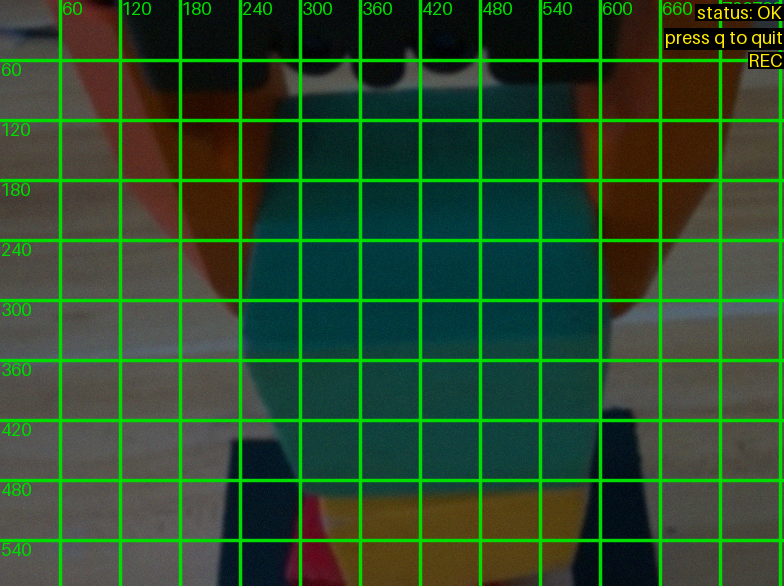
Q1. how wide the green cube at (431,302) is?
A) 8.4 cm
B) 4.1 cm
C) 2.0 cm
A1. B

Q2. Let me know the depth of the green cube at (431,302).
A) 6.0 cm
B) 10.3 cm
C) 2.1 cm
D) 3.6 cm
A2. B

